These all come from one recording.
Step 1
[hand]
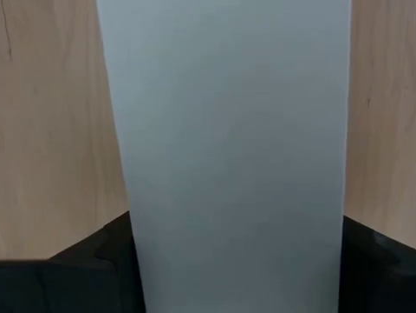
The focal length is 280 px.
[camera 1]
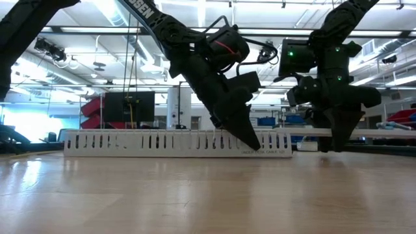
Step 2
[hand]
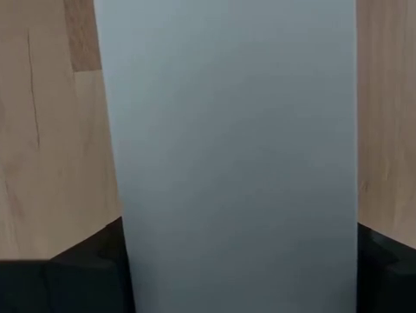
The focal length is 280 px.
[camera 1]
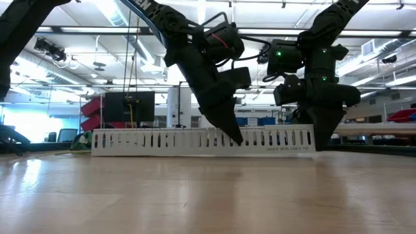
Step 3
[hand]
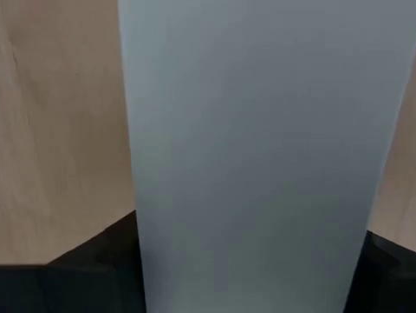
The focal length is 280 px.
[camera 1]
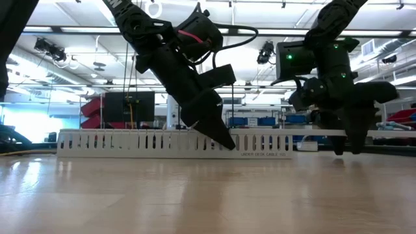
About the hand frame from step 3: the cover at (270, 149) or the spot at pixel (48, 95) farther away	The spot at pixel (48, 95).
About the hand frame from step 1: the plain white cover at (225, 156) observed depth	6.3 cm.
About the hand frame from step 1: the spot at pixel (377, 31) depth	9.9 cm.
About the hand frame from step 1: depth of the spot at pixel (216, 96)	6.0 cm.
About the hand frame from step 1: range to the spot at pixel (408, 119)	10.5 cm.
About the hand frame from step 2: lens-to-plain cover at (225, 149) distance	6.4 cm.
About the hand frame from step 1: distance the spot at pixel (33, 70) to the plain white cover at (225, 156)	9.3 cm.
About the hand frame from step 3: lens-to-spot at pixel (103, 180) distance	12.0 cm.
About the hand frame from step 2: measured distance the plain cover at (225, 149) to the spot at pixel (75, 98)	9.1 cm.
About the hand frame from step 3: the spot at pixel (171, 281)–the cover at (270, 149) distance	4.4 cm.
